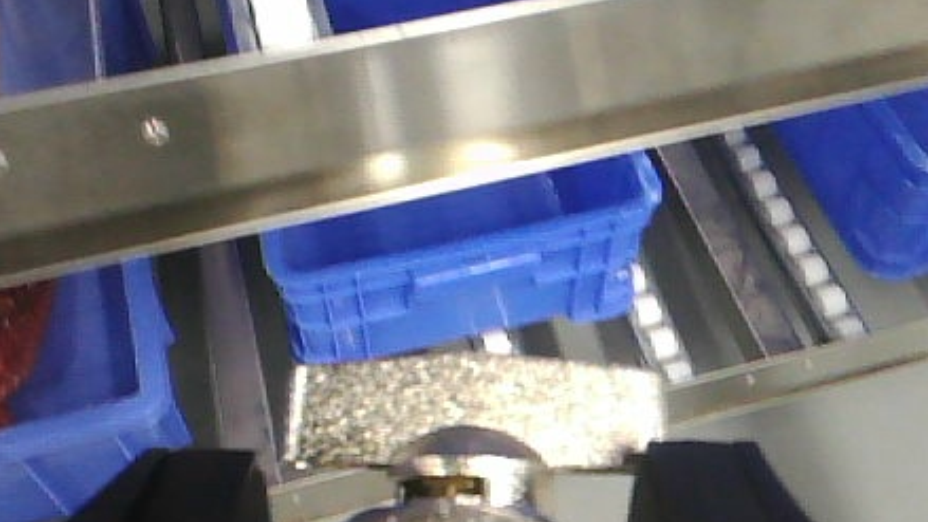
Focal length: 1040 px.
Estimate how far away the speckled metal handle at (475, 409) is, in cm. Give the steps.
Real size ≈ 4.9 cm
Endpoints: (290, 409), (664, 409)
Size in the image = 664 − 290 = 374 px
Distance = focal length × real size / size in the image = 1040 × 4.9 / 374 = 13.6 cm
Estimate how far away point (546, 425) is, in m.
0.13
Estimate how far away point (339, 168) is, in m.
0.45
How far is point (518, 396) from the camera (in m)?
0.13
